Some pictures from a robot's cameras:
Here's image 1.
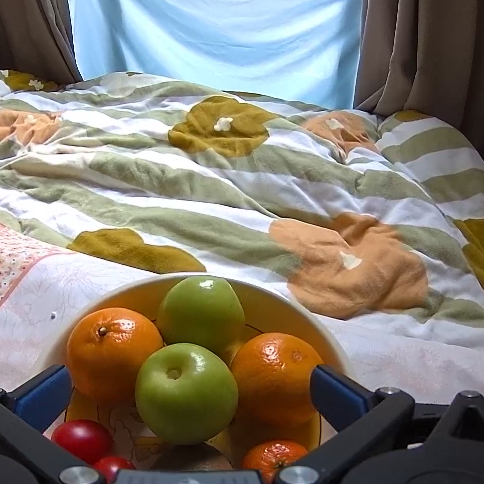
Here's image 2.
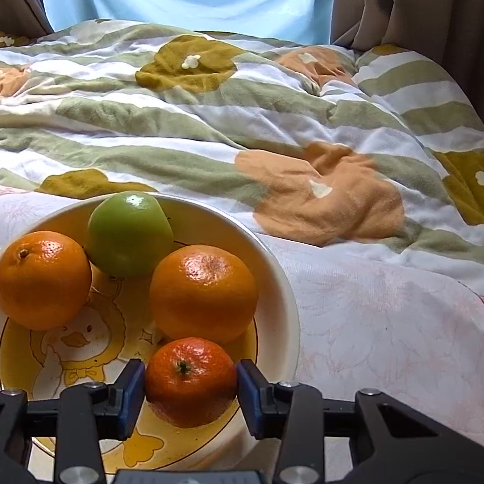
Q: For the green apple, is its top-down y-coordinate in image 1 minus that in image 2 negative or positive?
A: positive
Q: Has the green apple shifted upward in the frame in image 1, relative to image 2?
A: no
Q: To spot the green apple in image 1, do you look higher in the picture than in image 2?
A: no
